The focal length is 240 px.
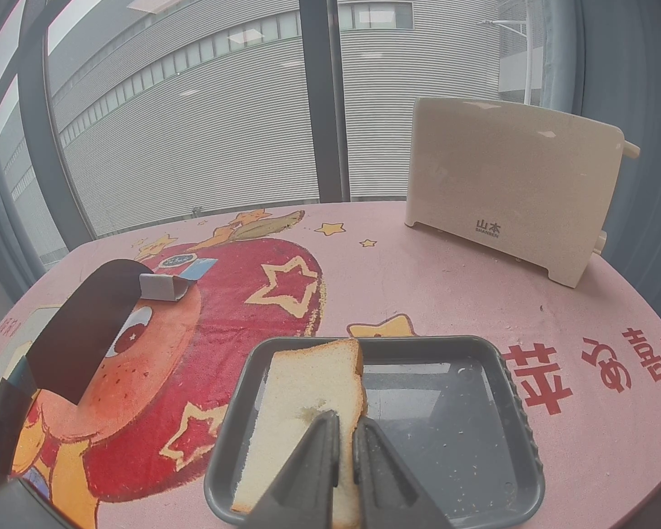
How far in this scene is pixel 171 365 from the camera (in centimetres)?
15.3

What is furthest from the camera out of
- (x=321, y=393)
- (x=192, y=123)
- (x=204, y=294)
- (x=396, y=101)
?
(x=192, y=123)

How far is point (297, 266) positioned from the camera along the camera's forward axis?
248 mm

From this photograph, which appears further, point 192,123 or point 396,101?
point 192,123

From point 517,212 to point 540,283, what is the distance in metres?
0.07

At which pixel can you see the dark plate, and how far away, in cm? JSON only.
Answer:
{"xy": [458, 442], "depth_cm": 8.7}

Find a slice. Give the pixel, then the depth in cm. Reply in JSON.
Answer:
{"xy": [306, 396], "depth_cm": 9.1}

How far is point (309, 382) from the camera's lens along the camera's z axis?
0.314 ft

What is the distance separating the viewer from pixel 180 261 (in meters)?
0.30

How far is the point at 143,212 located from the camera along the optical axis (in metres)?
0.98

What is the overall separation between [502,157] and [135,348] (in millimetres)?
384

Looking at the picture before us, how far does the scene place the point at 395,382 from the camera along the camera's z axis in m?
0.12

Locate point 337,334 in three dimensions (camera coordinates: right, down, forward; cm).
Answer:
(0.5, 5.0, 16.4)

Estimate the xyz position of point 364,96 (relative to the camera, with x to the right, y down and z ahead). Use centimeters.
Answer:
(9.0, -49.7, 62.2)

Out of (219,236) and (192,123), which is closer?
(219,236)

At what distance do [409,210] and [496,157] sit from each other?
0.414 ft

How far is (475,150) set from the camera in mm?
205

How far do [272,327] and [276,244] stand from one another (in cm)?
14.3

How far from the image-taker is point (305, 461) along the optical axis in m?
0.06
